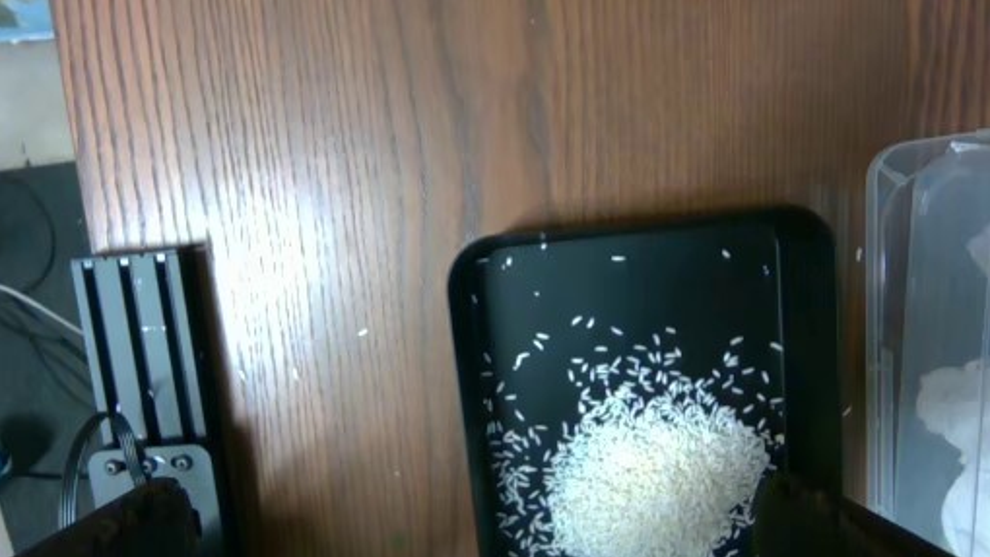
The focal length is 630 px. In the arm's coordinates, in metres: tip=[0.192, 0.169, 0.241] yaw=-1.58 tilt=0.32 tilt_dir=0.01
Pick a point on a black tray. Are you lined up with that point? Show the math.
Black tray: pixel (484, 286)
Going straight down, the gripper lands at: (470, 286)
Gap right in the image ≈ 0.007 m
Gap up in the image ≈ -0.001 m
Image right, in the arm's axes = (cos(yaw), sin(yaw)) = (cos(-1.58), sin(-1.58)) = (-0.009, -1.000)
Image up, in the arm's axes = (-sin(yaw), cos(yaw)) = (1.000, -0.009)
Move = gap right · image right + gap up · image up = 0.007 · (-0.009, -1.000) + (-0.001) · (1.000, -0.009) = (-0.001, -0.007) m
Target = tip + move = (0.192, 0.169) + (-0.001, -0.007) = (0.191, 0.162) m
Distance to move = √((-0.001)² + (-0.007)²) = 0.007 m
Lined up (within 0.02 m)? 0.007 < 0.02, so yes
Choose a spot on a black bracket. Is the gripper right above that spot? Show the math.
Black bracket: pixel (144, 383)
Going straight down, the gripper lands at: (470, 286)
Gap right in the image ≈ -0.176 m
Gap up in the image ≈ -0.056 m
Image right, in the arm's axes = (cos(yaw), sin(yaw)) = (cos(-1.58), sin(-1.58)) = (-0.009, -1.000)
Image up, in the arm's axes = (-sin(yaw), cos(yaw)) = (1.000, -0.009)
Move = gap right · image right + gap up · image up = -0.176 · (-0.009, -1.000) + (-0.056) · (1.000, -0.009) = (-0.054, 0.177) m
Target = tip + move = (0.192, 0.169) + (-0.054, 0.177) = (0.138, 0.346) m
Distance to move = √((-0.054)² + 0.177²) = 0.185 m
Lined up (within 0.02 m)? 0.185 ≥ 0.02, so no
